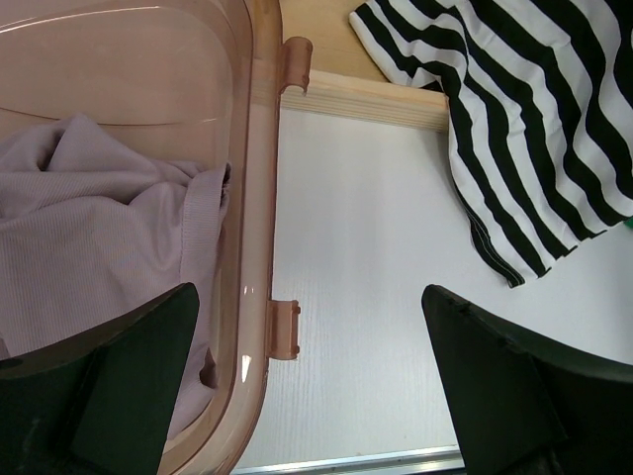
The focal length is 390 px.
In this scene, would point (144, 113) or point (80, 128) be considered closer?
point (80, 128)

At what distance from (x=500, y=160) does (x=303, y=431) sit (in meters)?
0.337

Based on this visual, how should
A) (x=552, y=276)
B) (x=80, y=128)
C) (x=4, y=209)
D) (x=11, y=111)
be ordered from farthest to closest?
1. (x=552, y=276)
2. (x=11, y=111)
3. (x=80, y=128)
4. (x=4, y=209)

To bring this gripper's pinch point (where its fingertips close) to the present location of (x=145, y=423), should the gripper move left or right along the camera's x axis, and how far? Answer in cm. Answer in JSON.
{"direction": "left", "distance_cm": 4.4}

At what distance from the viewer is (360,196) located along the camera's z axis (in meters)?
0.388

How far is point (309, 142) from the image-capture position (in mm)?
380

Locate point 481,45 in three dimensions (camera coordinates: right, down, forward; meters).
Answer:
(0.174, -0.209, 0.407)

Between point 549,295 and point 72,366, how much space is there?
1.598 feet

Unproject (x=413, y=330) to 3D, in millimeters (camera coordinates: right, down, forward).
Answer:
(97, 90, 388)

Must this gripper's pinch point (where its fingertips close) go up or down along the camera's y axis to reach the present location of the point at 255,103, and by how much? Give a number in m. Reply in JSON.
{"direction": "up", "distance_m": 0.116}

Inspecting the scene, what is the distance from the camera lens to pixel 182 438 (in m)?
0.256

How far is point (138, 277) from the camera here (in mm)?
262

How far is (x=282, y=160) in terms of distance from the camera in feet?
1.214

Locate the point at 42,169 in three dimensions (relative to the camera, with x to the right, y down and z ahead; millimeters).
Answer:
(-179, -46, 247)

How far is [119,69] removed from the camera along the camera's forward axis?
331 millimetres

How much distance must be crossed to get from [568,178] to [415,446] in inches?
12.52

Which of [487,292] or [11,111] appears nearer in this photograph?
[11,111]

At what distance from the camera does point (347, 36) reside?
0.401 meters

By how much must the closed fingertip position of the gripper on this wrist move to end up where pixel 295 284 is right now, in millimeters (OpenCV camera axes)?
(-19, 21, 211)

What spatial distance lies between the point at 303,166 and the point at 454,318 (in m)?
0.282

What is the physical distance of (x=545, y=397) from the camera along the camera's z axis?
0.231ft

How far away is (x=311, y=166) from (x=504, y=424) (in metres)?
0.317

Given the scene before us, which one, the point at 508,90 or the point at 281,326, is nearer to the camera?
the point at 281,326

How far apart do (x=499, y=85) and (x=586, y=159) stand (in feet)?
0.377

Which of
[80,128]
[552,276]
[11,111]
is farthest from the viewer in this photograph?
[552,276]

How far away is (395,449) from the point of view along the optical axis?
1.211 ft

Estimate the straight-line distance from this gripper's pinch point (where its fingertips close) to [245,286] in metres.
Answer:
0.114
